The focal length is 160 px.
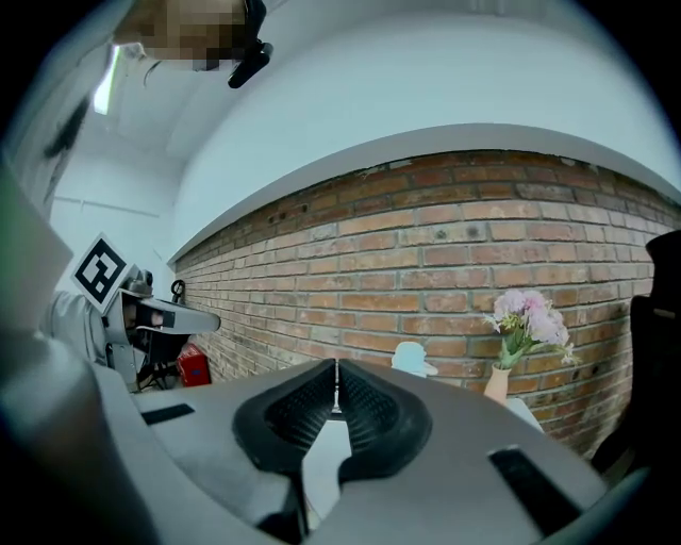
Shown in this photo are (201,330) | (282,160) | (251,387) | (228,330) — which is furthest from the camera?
(228,330)

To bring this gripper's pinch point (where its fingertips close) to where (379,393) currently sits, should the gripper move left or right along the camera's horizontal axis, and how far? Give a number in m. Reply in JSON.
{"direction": "right", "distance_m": 0.026}

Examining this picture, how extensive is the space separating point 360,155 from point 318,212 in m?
0.239

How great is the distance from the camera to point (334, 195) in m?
0.524

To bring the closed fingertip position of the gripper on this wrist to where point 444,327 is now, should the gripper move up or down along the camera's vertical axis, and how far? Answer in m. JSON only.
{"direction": "down", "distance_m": 0.077}

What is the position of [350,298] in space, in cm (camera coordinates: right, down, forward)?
(3.1, 6.9, 47.6)

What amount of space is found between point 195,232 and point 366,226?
115.0 centimetres

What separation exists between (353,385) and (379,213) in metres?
0.453

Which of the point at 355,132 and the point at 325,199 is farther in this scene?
the point at 325,199

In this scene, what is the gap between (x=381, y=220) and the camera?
0.446 meters

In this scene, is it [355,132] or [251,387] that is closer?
[251,387]

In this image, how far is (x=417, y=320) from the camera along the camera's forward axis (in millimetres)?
386

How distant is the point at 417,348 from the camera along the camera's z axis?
1.026 feet

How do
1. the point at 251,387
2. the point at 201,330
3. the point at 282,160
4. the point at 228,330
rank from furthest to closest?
the point at 228,330 → the point at 282,160 → the point at 201,330 → the point at 251,387

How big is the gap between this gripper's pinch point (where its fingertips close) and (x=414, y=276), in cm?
35.7

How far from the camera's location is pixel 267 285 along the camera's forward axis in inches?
25.68

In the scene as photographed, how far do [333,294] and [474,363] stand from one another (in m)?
0.443

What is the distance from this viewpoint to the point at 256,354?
2.214 ft

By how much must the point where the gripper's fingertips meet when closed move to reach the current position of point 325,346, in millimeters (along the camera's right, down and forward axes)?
(-43, 182, 399)

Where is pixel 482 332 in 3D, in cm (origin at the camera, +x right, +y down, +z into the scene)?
(35.1, 14.1, 30.7)

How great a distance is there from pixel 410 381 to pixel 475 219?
44.8 centimetres

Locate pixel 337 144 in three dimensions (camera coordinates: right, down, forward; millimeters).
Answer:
(-6, -349, 357)

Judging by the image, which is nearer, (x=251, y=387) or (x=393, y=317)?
(x=251, y=387)

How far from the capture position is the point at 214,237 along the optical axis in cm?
98.4

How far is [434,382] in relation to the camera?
0.067 m

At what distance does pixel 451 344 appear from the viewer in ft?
1.117

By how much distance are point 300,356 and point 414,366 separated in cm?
41.0
